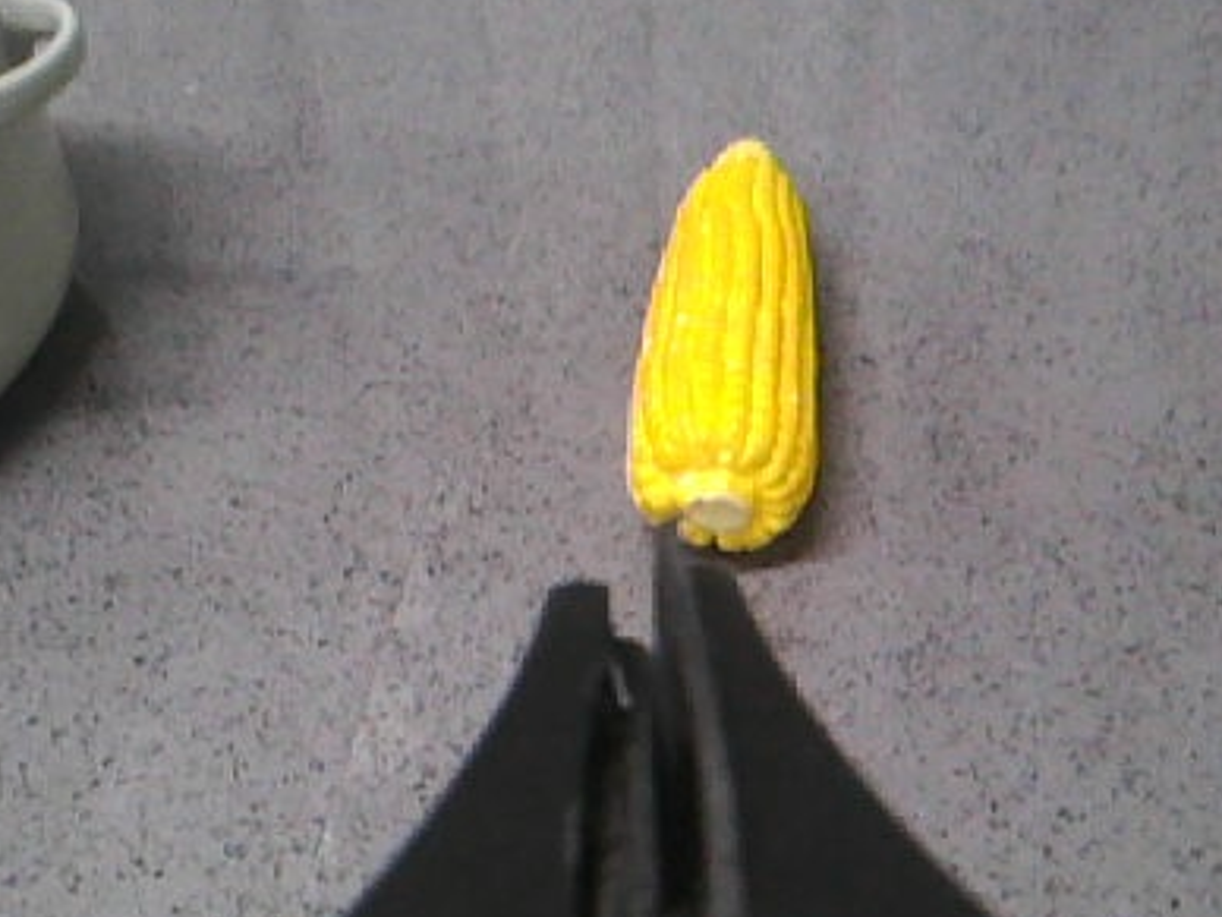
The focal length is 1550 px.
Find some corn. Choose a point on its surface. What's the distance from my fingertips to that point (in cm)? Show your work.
Where the fingertips would meet: pixel (656, 697), depth ≈ 11.7 cm
Corn: pixel (722, 449), depth ≈ 39.9 cm
Forward = object depth - fingertip depth = 39.9 - 11.7 = 28.2 cm
Right of the fingertips ≈ 2.4 cm
Down from the fingertips ≈ 1.4 cm
Total distance = √(forward² + right² + down²) = √(28.2² + 2.4² + 1.4²) = 28.3 cm
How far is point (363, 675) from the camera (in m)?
0.395
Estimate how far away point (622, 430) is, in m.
0.467
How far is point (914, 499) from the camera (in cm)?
43.7
